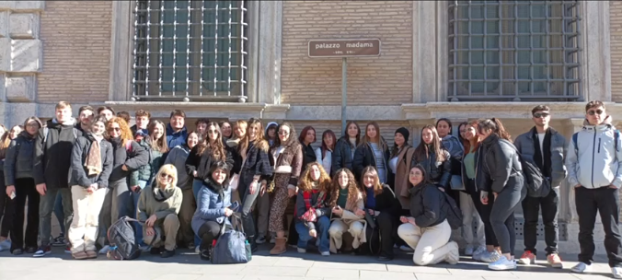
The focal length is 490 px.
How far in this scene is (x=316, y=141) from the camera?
8.52 meters

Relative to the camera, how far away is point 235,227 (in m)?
6.32

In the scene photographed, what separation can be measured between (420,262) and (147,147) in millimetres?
3942

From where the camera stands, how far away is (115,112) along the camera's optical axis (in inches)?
337

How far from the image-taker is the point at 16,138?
672cm

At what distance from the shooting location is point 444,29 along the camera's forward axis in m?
8.53

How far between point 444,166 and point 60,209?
5.58 meters

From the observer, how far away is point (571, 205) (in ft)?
25.7

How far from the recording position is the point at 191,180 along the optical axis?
702 centimetres

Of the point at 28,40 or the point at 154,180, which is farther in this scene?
the point at 28,40

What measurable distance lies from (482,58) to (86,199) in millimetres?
6577

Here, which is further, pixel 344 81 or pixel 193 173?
pixel 344 81

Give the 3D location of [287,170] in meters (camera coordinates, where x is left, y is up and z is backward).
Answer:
(0.32, -0.42, -6.80)

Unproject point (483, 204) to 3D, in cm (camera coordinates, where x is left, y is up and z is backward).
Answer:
(-222, -82, -636)

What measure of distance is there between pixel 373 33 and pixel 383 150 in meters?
2.34

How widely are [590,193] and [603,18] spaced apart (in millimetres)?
3773

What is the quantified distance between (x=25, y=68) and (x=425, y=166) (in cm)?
721

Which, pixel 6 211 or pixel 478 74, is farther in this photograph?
pixel 478 74

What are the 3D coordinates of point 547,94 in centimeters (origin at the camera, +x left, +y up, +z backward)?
(-396, 76, -830)

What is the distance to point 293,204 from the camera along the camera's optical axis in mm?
7309

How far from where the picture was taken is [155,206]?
21.1 ft
